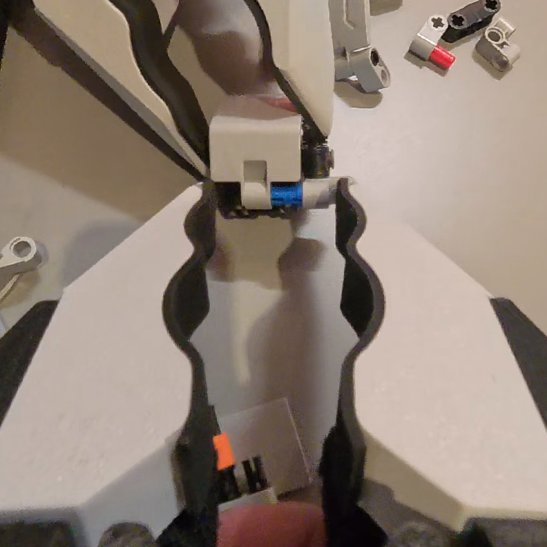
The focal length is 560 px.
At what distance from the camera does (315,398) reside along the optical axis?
0.541 ft

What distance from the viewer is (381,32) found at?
0.20 m

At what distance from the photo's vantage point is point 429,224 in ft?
0.60

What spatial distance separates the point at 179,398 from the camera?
3.01 inches

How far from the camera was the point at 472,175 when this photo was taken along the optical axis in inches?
7.42

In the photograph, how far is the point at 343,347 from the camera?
169mm

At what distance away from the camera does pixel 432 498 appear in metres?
0.07
